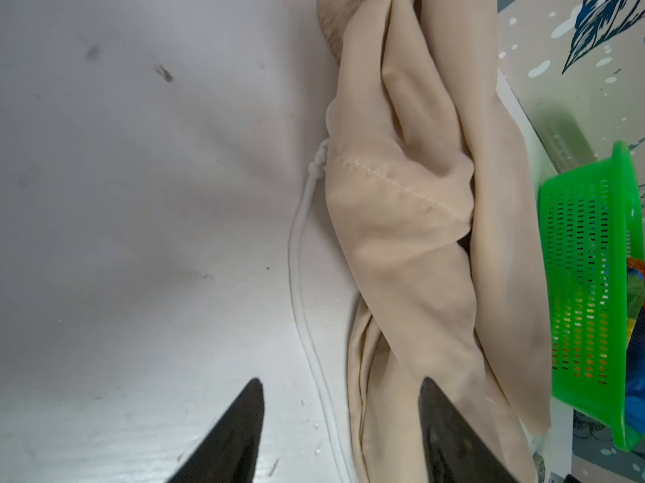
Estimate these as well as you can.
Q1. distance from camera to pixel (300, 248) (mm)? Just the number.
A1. 164

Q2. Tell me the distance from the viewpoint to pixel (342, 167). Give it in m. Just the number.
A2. 0.129

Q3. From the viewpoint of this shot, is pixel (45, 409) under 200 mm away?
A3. yep

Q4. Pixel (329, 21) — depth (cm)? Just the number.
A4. 17.3

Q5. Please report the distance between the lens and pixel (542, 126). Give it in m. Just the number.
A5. 0.461

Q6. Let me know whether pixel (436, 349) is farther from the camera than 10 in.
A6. nope

